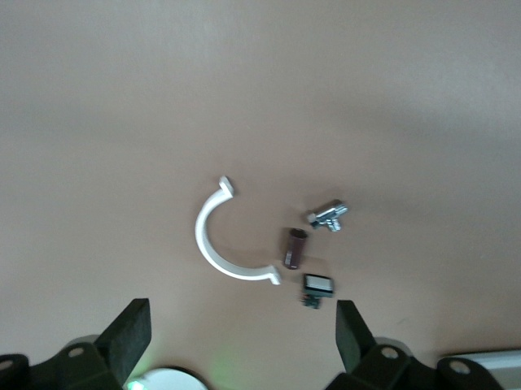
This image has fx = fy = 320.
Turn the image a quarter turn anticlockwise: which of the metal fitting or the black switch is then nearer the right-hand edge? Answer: the black switch
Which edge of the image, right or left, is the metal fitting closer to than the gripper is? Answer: right
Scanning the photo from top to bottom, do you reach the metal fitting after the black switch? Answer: no
